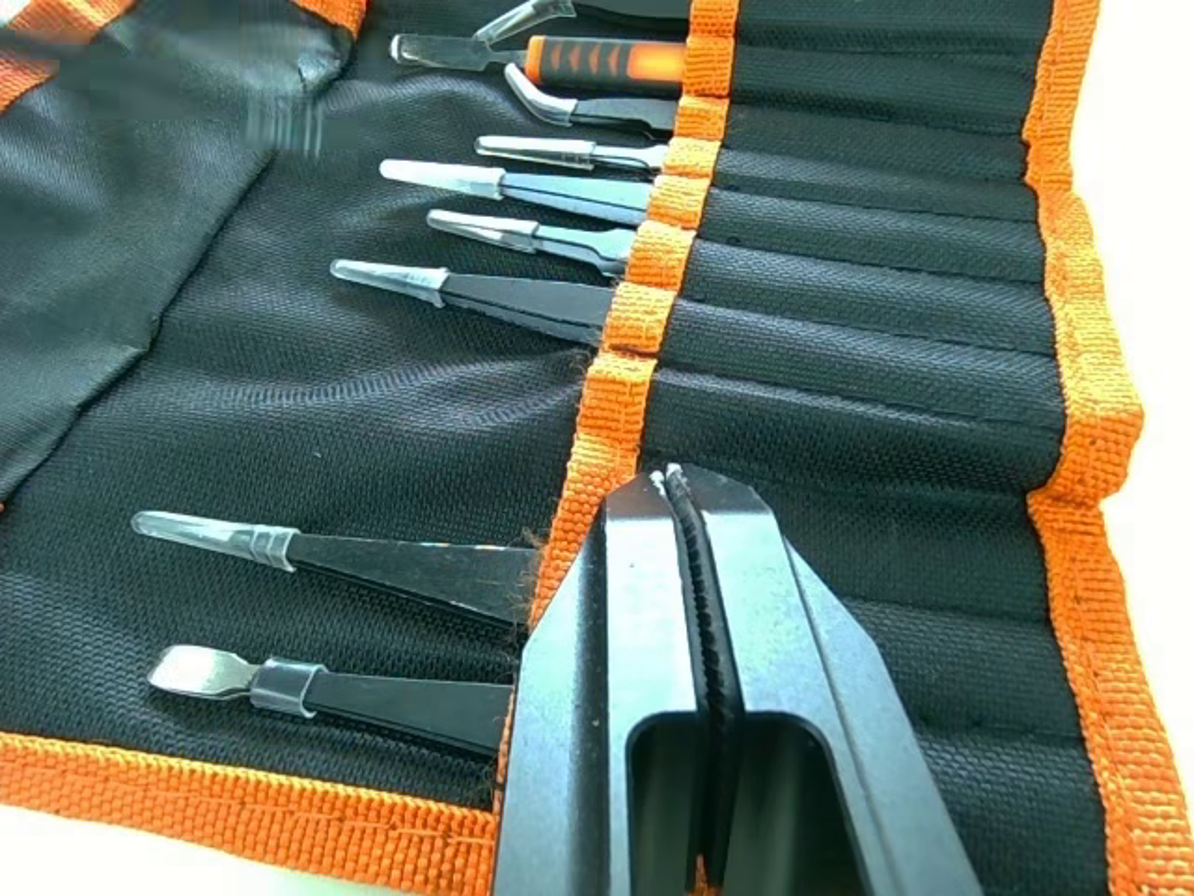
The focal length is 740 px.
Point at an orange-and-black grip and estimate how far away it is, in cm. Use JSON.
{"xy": [590, 64], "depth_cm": 15.0}
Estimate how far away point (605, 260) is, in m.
0.13
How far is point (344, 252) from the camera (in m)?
0.13
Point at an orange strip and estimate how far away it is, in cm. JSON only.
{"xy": [1150, 850], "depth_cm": 7.8}
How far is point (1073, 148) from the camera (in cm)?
12.6
